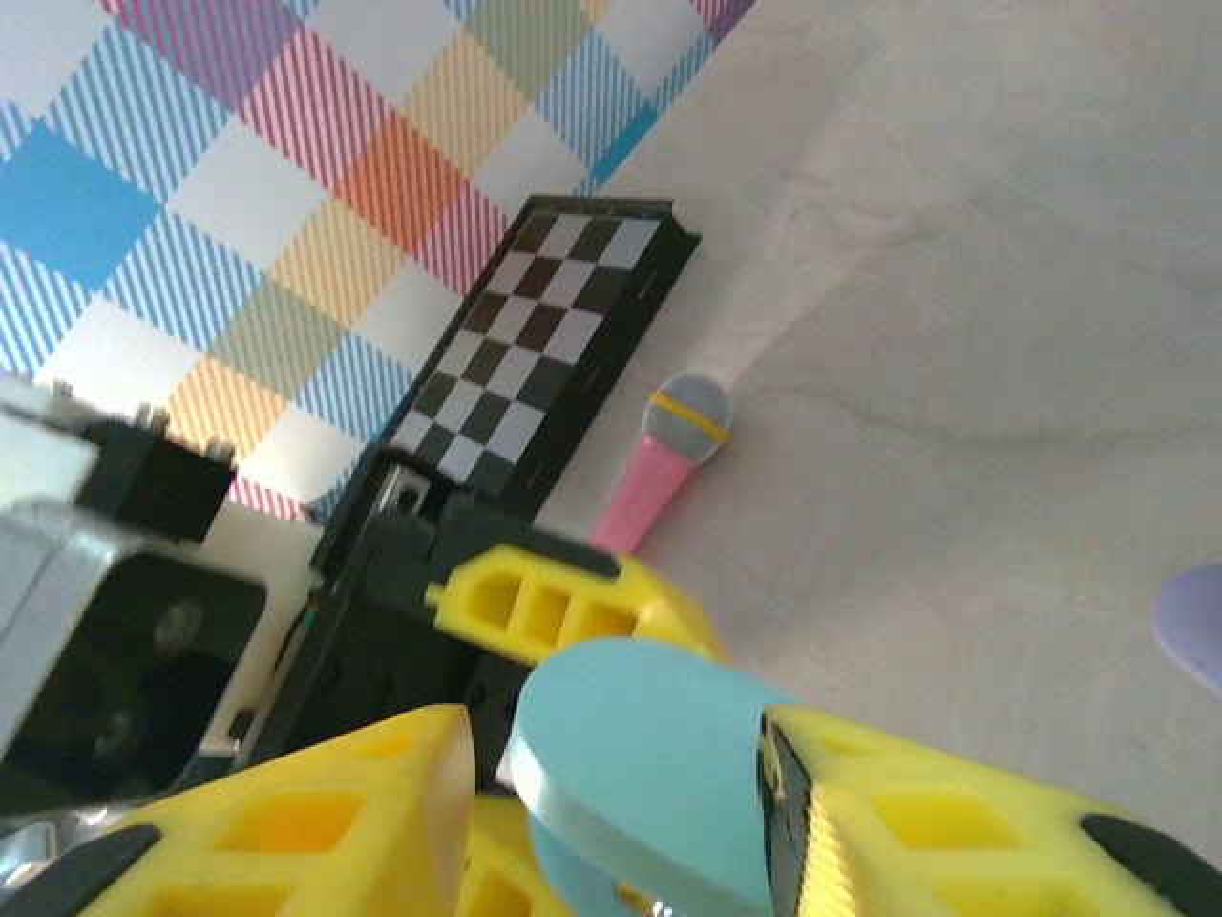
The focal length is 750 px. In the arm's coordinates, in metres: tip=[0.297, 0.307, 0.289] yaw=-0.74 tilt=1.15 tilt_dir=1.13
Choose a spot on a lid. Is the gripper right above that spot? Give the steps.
Lid: pixel (650, 765)
Where the gripper would land: (646, 756)
Gap right in the image ~ 0.000 m
Gap up in the image ~ 0.000 m
Image right, in the arm's axes = (cos(yaw), sin(yaw)) = (cos(-0.74), sin(-0.74)) = (0.738, -0.674)
Image up, in the arm's axes = (-sin(yaw), cos(yaw)) = (0.674, 0.738)
Move = gap right * image right + gap up * image up = 0.000 * (0.738, -0.674) + 0.000 * (0.674, 0.738) = (0.000, 0.000) m
Goal = tip + move = (0.297, 0.307) + (0.000, 0.000) = (0.297, 0.307) m
Length of the move = sqrt(0.000**2 + 0.000**2) = 0.000 m
Lined up (within 0.02 m)? 0.000 < 0.02, so yes
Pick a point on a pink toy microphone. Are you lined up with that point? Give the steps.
Pink toy microphone: pixel (659, 469)
Where the gripper would land: (646, 756)
Gap right in the image ~ -0.125 m
Gap up in the image ~ 0.223 m
Image right, in the arm's axes = (cos(yaw), sin(yaw)) = (cos(-0.74), sin(-0.74)) = (0.738, -0.674)
Image up, in the arm's axes = (-sin(yaw), cos(yaw)) = (0.674, 0.738)
Move = gap right * image right + gap up * image up = -0.125 * (0.738, -0.674) + 0.223 * (0.674, 0.738) = (0.058, 0.249) m
Goal = tip + move = (0.297, 0.307) + (0.058, 0.249) = (0.355, 0.556) m
Length of the move = sqrt(0.058**2 + 0.249**2) = 0.256 m
Lined up (within 0.02 m)? 0.256 >= 0.02, so no
